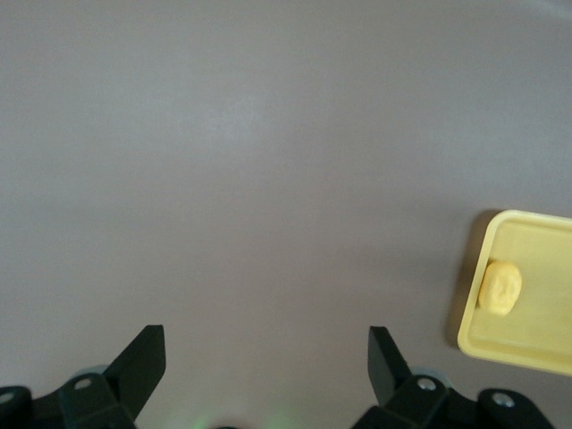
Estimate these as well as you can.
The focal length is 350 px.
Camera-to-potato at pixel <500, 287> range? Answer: ~56.2 cm.
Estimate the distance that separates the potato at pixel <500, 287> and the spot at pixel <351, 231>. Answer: ~25.7 cm.
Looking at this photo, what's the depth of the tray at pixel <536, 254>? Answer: ~57.0 cm.
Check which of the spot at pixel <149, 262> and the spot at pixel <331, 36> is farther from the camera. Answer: The spot at pixel <149, 262>.
